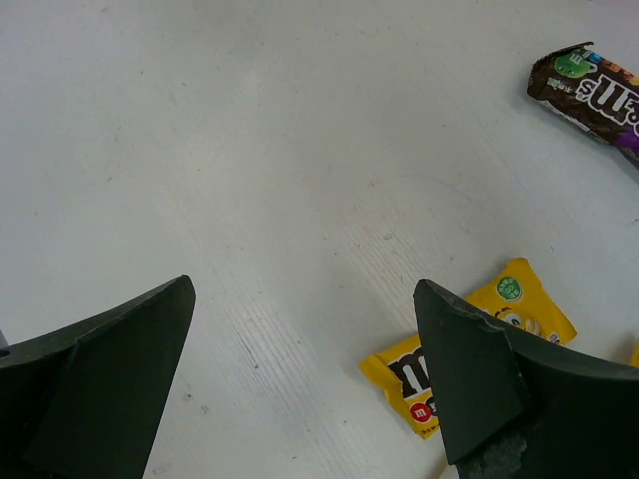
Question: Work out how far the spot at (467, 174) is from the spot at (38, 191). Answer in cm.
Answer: 33.2

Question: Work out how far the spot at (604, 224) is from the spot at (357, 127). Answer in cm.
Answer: 18.5

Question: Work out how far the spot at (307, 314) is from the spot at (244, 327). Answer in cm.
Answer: 4.7

